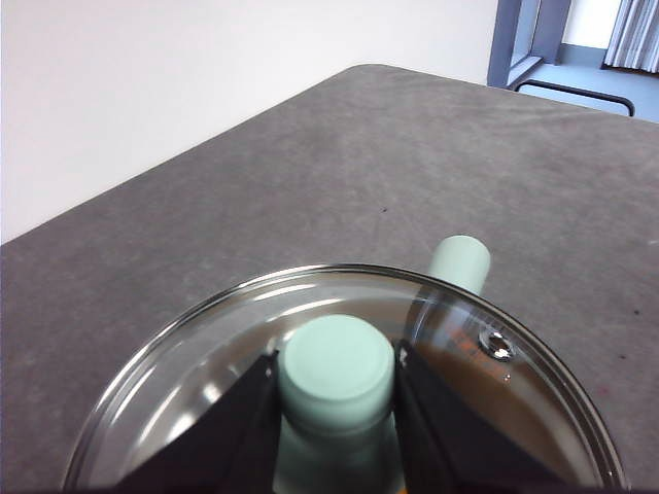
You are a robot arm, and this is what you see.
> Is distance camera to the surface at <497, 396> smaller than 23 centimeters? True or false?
True
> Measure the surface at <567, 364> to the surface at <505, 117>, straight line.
41.8 centimeters
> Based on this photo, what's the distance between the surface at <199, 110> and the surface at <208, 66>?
5.7 centimeters
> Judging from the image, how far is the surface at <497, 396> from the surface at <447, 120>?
55.9 centimeters
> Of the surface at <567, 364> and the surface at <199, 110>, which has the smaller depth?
The surface at <567, 364>
